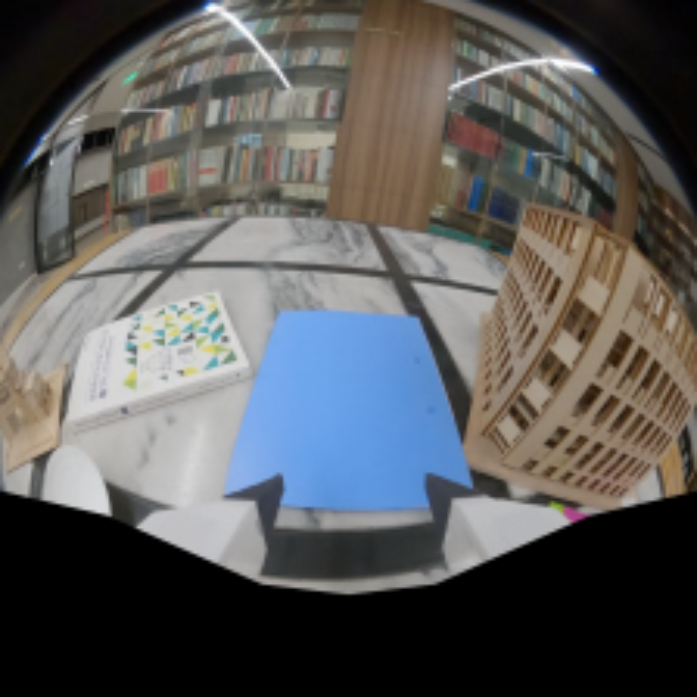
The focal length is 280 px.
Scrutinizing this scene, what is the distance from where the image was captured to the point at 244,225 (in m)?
0.937

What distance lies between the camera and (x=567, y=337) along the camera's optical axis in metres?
0.179

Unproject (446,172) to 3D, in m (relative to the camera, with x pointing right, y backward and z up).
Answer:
(0.708, -1.563, 1.289)

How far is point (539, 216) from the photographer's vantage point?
10.82 inches

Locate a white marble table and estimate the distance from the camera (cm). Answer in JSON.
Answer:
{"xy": [312, 256], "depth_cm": 69.5}

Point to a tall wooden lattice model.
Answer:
[583, 365]

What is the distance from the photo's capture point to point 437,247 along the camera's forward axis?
0.999 meters

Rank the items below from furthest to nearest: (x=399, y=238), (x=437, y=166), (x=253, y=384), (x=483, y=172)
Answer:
(x=483, y=172) → (x=437, y=166) → (x=399, y=238) → (x=253, y=384)

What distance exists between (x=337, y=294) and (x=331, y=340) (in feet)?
0.563

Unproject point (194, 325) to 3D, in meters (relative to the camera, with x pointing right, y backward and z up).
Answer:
(-0.231, -0.360, 0.038)

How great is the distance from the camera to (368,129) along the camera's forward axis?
1.294 meters

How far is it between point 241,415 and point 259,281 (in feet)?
1.155

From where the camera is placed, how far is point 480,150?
1364mm

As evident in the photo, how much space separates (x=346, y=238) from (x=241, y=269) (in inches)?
17.56

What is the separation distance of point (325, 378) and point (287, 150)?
1775mm

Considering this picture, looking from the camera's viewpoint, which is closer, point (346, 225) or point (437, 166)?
point (346, 225)

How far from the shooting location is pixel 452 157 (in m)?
1.763

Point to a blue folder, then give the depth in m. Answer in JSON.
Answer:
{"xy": [346, 409], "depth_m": 0.302}

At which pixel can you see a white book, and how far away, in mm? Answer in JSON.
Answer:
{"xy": [157, 359], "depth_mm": 295}

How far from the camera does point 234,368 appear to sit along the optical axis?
1.013ft

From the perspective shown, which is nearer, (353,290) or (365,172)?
(353,290)
